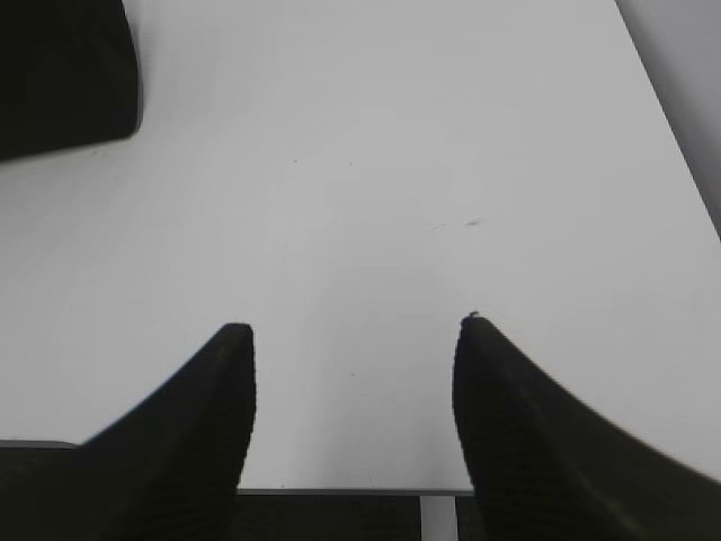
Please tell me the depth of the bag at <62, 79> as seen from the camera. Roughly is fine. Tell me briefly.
Depth: 15 inches.
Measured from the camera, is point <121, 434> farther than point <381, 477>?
no
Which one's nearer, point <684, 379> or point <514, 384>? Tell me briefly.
Point <514, 384>, it seems.
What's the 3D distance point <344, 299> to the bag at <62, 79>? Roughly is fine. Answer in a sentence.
It's about 10 inches.
